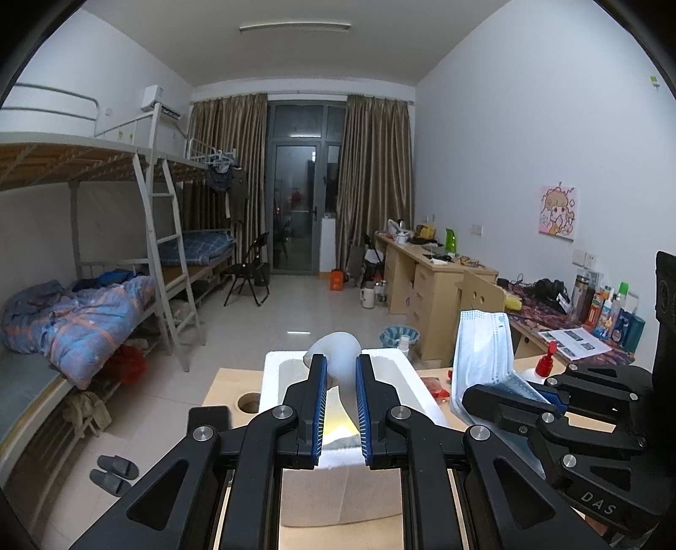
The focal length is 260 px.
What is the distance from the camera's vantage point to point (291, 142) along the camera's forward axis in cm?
325.4

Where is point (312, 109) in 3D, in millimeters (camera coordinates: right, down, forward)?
(-408, -2697, 3101)

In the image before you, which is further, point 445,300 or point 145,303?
point 445,300

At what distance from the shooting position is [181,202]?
123.17 inches

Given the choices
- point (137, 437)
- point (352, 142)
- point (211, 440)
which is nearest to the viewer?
point (211, 440)

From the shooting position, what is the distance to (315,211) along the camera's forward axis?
11.847ft

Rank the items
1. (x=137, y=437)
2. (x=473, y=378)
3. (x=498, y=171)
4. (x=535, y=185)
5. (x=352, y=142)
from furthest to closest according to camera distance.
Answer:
(x=352, y=142) > (x=498, y=171) > (x=535, y=185) > (x=137, y=437) > (x=473, y=378)

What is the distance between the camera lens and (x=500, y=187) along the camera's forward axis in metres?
1.582

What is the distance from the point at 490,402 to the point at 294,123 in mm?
4029

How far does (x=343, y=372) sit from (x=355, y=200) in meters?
3.541

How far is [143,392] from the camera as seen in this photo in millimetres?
1226

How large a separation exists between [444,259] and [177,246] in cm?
291.3

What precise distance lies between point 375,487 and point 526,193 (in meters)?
1.852

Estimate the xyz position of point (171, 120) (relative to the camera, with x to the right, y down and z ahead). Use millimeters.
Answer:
(-2287, -2363, 2383)

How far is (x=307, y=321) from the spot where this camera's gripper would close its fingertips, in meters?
2.362

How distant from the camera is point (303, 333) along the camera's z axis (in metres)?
2.236

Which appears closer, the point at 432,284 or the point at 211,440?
the point at 211,440

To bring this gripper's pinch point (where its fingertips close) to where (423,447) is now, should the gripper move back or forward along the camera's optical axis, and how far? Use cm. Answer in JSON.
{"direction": "back", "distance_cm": 6.7}

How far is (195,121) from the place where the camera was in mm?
2798

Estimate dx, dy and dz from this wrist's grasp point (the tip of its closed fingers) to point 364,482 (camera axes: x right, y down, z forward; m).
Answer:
(0.022, 0.130, 0.055)

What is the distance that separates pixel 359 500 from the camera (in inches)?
7.90

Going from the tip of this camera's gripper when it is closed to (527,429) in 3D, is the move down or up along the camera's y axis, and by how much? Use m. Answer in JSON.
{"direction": "down", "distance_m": 0.028}

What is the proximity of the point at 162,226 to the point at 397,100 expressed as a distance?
12.287ft

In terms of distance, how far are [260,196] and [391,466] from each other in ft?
12.054

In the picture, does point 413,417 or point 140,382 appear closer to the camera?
point 413,417

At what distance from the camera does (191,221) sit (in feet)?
10.760

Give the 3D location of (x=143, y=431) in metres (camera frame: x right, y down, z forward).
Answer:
(-1.058, 0.738, 0.957)
